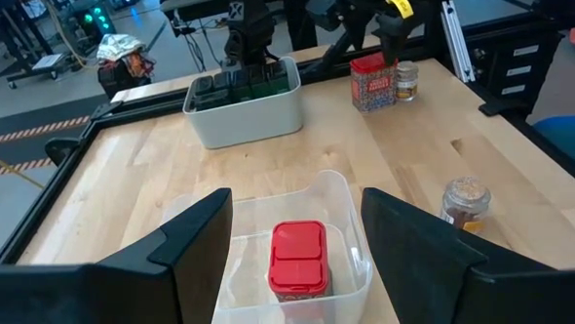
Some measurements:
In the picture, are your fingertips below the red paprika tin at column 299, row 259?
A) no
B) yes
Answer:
A)
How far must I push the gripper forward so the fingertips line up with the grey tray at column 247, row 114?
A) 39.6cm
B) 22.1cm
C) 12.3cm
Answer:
A)
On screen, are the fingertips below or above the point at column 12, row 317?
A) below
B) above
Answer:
B)
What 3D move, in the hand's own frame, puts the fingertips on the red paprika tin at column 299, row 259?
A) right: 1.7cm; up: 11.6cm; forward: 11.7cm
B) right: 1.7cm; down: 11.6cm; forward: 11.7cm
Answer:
B)
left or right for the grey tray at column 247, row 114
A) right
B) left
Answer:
B)
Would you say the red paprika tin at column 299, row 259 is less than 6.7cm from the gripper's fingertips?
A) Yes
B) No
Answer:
B)
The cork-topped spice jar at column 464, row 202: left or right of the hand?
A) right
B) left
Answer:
A)
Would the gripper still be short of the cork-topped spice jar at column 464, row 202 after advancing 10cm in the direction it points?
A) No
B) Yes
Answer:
B)
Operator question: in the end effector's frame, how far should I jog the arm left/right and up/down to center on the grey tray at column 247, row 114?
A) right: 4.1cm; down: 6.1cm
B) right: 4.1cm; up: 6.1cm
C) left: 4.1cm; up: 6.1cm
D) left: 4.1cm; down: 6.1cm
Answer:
D)
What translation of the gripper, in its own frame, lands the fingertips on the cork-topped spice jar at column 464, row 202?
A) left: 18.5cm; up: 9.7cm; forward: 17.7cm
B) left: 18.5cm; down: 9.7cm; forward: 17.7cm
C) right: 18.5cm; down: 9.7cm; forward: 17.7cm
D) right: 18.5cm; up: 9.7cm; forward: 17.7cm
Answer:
C)
